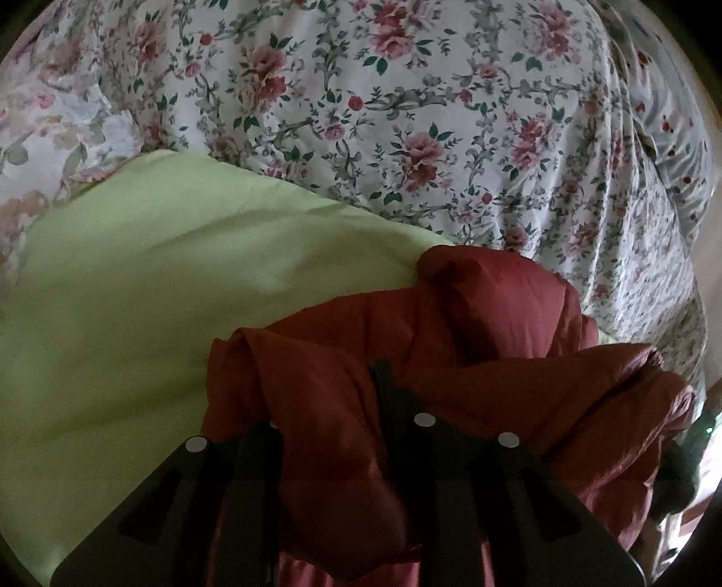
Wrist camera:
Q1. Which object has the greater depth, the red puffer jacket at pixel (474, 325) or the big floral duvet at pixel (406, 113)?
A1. The farther one is the big floral duvet.

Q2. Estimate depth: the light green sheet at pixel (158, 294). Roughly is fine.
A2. The camera is 15 centimetres from the light green sheet at pixel (158, 294).

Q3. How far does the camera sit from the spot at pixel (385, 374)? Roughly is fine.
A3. That's 11 centimetres.

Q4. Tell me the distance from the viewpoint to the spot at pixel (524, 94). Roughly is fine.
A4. Roughly 15 centimetres from the viewpoint.

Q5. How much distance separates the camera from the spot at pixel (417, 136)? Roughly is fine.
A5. The camera is 20 centimetres from the spot at pixel (417, 136).

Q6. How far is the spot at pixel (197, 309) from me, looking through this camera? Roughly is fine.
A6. Maybe 16 centimetres.

